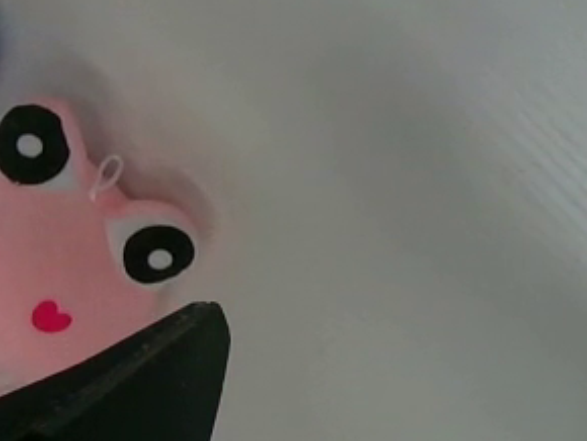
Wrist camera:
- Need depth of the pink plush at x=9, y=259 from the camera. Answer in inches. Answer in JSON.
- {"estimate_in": 12.9}
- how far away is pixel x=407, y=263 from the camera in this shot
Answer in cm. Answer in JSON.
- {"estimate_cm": 33.5}
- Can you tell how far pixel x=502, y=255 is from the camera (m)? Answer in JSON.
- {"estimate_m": 0.314}
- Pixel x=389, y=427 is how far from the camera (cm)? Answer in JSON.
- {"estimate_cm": 37.6}
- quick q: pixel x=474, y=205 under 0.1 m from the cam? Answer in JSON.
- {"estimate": false}
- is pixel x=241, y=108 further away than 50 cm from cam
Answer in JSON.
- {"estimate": false}
